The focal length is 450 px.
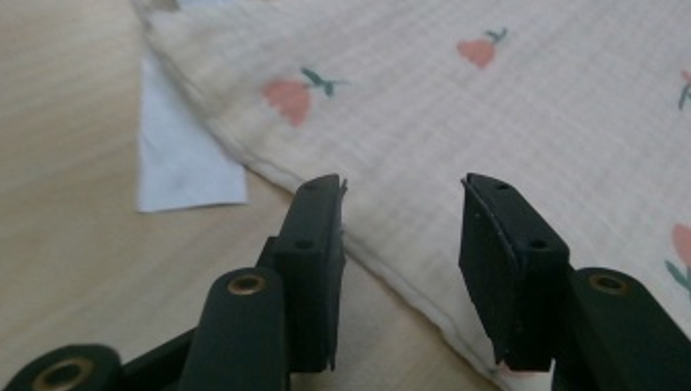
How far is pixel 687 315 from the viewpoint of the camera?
128 millimetres

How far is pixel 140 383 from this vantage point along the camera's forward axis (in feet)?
0.204

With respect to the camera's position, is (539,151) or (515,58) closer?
(539,151)

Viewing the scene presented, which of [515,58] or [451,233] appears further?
[515,58]

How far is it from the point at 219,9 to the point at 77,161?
0.073 metres

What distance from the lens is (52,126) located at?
5.17 inches

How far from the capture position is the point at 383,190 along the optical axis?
136mm

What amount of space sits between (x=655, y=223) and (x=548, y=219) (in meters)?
0.039

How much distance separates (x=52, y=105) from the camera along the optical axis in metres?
0.135

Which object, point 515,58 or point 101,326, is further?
point 515,58

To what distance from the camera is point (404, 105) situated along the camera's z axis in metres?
0.155

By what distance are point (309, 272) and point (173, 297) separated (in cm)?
5.6

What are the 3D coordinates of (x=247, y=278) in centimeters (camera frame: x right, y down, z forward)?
(-1.5, 1.3, 7.1)

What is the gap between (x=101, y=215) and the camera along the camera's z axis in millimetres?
120

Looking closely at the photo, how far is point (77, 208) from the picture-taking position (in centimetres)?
12.0

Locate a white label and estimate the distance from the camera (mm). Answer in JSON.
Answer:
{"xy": [179, 153], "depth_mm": 133}

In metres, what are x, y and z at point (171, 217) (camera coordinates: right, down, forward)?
(-0.047, 0.006, 0.123)

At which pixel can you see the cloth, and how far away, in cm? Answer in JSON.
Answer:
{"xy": [541, 60], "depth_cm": 17.9}

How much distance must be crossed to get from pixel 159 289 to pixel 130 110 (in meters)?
0.059
